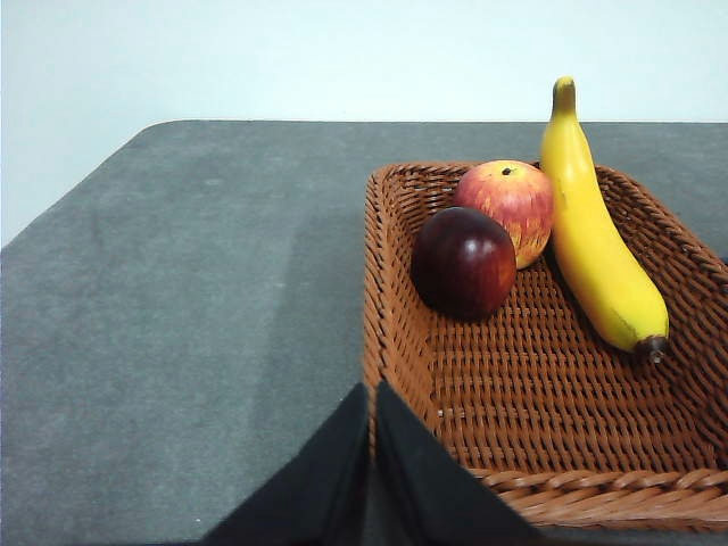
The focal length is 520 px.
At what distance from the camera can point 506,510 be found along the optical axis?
73 millimetres

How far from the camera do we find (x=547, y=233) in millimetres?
346

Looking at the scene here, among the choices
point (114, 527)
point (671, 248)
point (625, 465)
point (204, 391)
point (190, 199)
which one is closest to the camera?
point (114, 527)

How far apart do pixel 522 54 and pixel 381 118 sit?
0.194 metres

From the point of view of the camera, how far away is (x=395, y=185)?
0.385 meters

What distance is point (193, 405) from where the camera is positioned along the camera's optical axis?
27.4 centimetres

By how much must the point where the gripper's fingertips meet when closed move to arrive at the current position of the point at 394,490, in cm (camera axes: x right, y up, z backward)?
(0.3, -0.9, 3.1)

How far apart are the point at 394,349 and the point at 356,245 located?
0.205 meters

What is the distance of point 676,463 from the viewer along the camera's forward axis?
0.784 ft

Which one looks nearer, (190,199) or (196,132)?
(190,199)

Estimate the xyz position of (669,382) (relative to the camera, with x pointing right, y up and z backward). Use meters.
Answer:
(0.160, -0.059, -0.280)

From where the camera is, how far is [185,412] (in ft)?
0.885

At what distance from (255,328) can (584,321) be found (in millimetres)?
206

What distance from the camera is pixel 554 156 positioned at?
360 mm

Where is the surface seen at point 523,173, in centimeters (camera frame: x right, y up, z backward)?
(9.9, 6.6, -33.8)

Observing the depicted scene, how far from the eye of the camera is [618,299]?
0.287 m

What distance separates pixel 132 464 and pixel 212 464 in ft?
0.121

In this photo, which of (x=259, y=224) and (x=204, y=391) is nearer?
(x=204, y=391)

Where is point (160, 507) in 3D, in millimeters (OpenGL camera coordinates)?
(-92, -102, -225)

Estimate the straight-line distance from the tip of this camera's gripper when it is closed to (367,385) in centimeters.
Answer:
7.7

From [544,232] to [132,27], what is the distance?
1.873 ft

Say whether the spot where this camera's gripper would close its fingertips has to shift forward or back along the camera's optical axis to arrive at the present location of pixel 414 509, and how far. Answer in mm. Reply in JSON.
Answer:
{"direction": "back", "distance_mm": 50}

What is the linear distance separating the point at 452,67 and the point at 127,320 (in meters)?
0.511

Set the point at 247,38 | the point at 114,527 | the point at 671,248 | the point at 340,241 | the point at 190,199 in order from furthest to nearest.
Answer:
the point at 247,38 > the point at 190,199 > the point at 340,241 > the point at 671,248 > the point at 114,527

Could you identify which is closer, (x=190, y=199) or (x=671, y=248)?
(x=671, y=248)

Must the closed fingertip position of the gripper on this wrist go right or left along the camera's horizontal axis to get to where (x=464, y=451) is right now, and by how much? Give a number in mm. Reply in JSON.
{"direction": "right", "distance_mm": 42}

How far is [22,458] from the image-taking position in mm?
244
